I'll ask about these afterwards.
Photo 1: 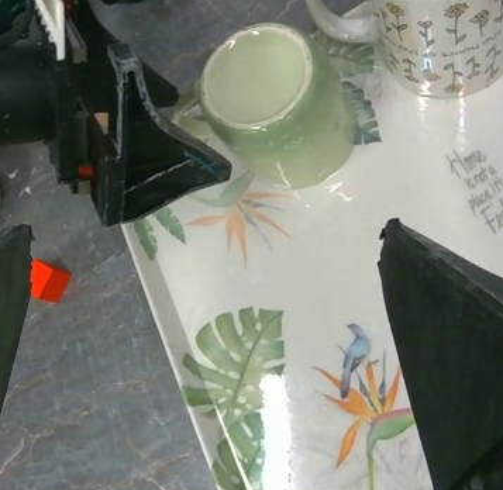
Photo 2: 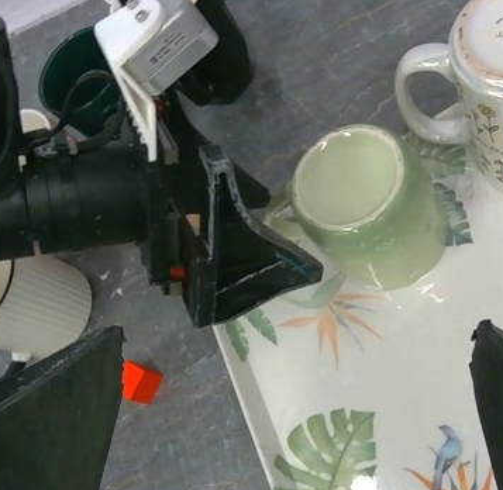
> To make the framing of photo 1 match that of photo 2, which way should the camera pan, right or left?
left
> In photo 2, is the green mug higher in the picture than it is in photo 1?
no
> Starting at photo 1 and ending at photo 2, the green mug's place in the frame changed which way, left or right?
right
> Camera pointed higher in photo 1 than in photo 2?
no
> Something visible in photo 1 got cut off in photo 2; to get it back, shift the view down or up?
down
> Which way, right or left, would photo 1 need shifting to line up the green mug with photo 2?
right
